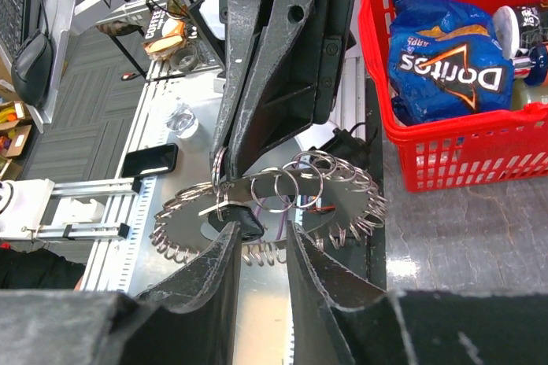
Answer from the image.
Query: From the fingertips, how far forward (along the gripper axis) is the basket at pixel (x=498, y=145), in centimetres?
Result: Approximately 22.6 centimetres.
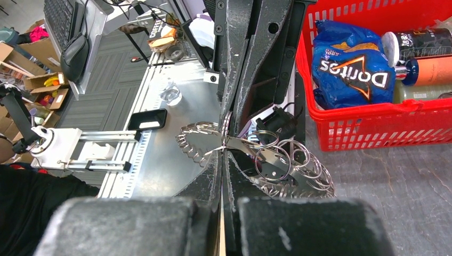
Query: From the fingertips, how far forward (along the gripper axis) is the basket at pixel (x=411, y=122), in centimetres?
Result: Approximately 18.5 centimetres.
